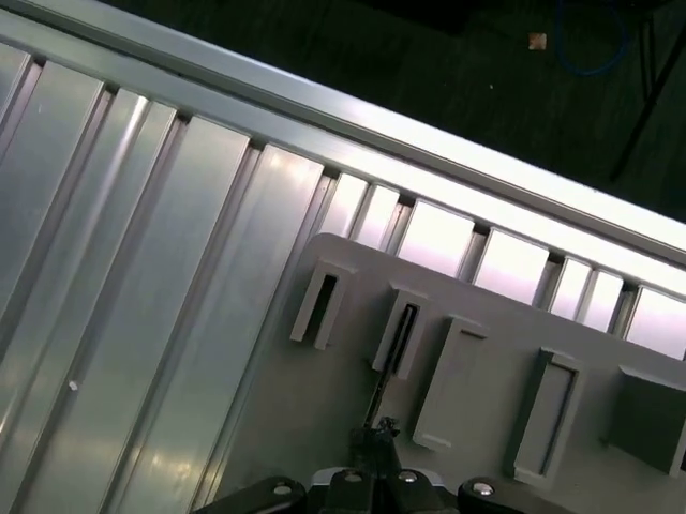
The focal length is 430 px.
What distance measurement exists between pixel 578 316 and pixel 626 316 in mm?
26

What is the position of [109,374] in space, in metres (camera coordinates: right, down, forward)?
(-0.112, 0.054, 0.204)

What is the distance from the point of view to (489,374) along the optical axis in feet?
0.652

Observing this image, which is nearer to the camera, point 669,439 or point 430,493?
point 430,493

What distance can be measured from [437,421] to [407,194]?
107mm

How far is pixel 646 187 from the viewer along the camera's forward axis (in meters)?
1.039

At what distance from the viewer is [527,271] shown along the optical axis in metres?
0.209

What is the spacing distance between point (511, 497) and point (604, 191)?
112.9 centimetres

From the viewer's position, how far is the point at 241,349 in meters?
0.205

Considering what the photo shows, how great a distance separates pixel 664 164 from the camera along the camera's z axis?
3.431 feet

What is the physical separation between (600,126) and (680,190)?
25.3cm

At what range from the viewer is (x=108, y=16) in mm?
210

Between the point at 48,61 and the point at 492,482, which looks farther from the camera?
the point at 48,61

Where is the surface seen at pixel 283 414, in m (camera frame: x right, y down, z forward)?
(-0.027, 0.071, 0.198)

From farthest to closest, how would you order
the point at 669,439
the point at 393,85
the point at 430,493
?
1. the point at 393,85
2. the point at 669,439
3. the point at 430,493

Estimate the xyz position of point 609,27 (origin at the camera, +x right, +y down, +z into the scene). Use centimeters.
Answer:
(67.8, -59.7, 106.3)

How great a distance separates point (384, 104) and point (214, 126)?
893 millimetres

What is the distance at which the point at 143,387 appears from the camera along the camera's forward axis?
20.4cm

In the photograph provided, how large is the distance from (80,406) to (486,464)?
19.5 centimetres

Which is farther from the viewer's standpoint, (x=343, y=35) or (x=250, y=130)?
(x=343, y=35)

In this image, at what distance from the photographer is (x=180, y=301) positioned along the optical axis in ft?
0.676

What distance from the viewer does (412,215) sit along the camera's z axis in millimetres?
210

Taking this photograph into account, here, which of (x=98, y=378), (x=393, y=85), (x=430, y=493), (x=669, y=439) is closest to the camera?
(x=430, y=493)
